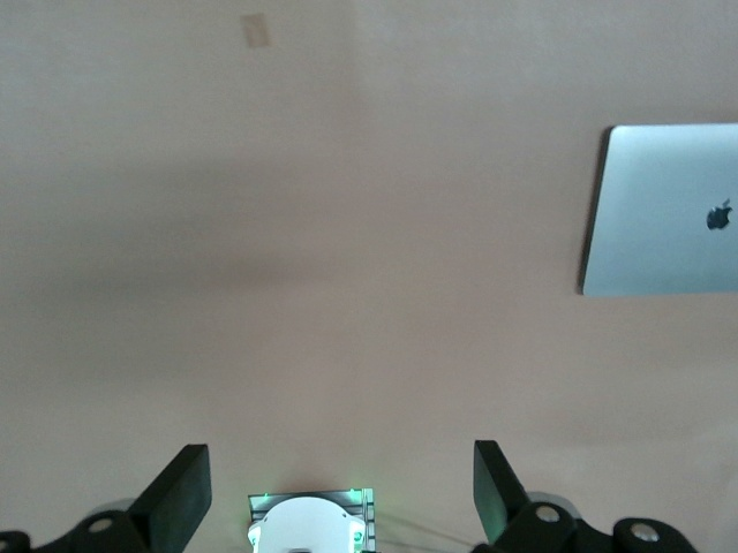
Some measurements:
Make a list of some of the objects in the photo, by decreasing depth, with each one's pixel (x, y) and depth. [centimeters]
1. silver laptop: [663, 221], 54.3 cm
2. beige tape piece: [255, 28], 44.5 cm

